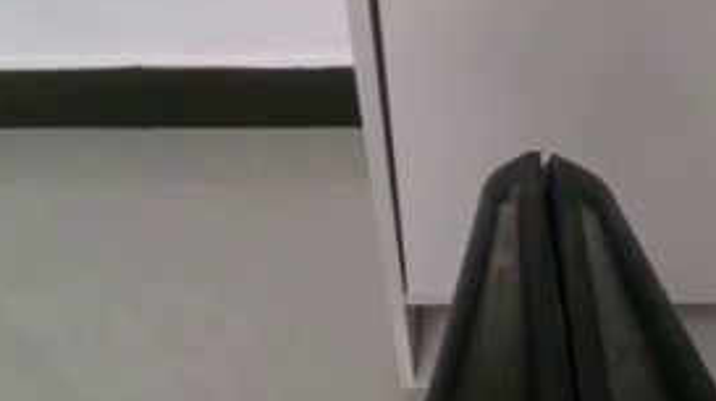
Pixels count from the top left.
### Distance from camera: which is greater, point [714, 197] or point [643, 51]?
point [714, 197]

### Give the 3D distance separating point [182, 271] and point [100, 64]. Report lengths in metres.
about 0.203 m

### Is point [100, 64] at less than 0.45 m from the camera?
nope

